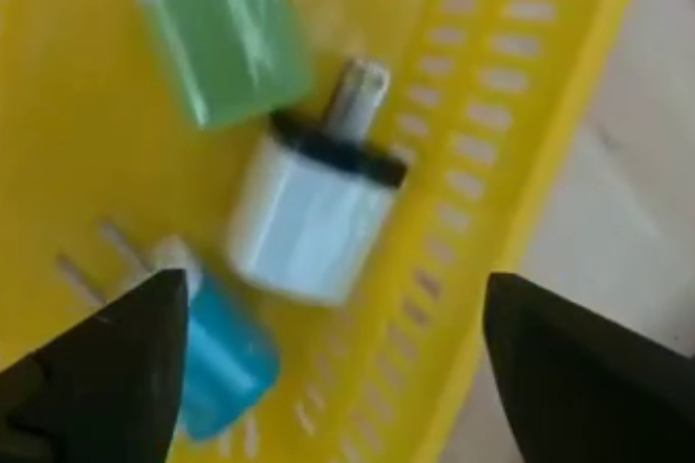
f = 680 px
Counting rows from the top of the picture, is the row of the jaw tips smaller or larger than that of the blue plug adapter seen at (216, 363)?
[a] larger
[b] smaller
b
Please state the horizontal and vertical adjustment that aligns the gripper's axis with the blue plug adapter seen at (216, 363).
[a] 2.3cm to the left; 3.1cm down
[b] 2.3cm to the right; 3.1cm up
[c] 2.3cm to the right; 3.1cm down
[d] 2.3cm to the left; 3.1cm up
a
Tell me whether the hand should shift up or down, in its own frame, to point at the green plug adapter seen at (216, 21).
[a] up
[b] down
a
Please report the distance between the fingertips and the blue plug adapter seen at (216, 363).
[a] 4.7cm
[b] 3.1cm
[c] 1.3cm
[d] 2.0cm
a
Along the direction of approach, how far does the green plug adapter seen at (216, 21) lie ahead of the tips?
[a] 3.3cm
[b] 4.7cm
a
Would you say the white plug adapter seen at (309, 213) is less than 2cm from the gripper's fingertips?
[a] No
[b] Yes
a
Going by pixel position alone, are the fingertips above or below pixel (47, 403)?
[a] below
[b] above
b
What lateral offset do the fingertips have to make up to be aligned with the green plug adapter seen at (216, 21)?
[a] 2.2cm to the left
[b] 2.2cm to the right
a
